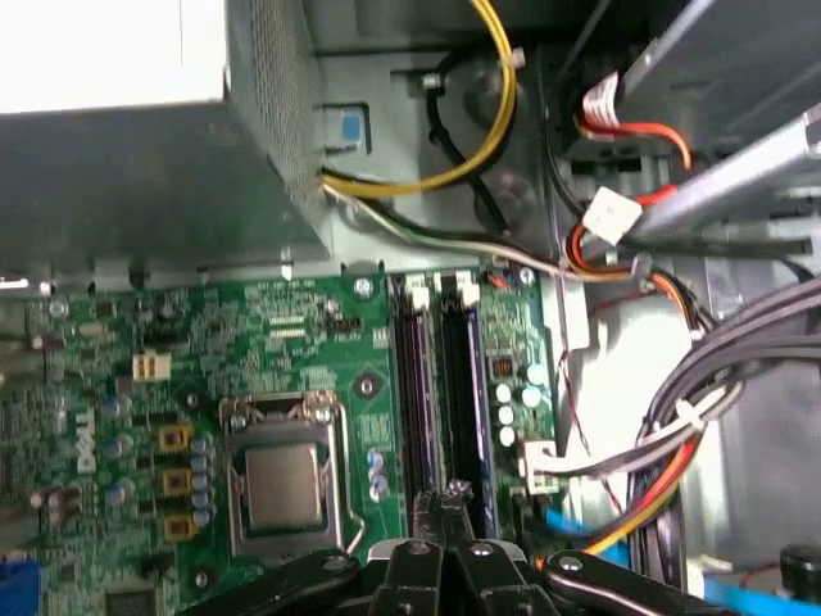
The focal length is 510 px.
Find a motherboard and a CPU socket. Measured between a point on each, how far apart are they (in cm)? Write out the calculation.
Motherboard: pixel (203, 435), depth ≈ 21.4 cm
CPU socket: pixel (280, 456), depth ≈ 21.3 cm
Offset in the image plane ≈ 3.4 cm
Depth offset = 21.4 − 21.3 = 0.1 cm
Straight-line distance = √(offset in the image plane² + depth offset²) = √(3.4² + 0.1²) = 3.4 cm
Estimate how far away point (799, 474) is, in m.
0.242
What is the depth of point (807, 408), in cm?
24.5
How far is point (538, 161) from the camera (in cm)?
24.3
